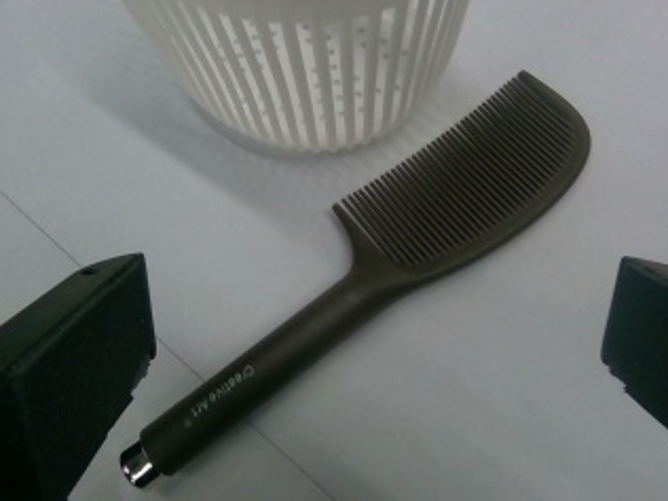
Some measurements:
Question: Ignoring the half of the frame that the black comb is missing from, which half remains to look at, right or left? Format: JSON
Answer: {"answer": "right"}

Question: If the camera swivels sideways, in which direction, left or right, does the black comb get centred before it is lost? Format: JSON
Answer: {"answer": "right"}

Question: If the items were numbered upward starting from the bottom of the picture, which of the black comb or the handle gets the smaller number? Format: JSON
Answer: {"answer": "the handle"}

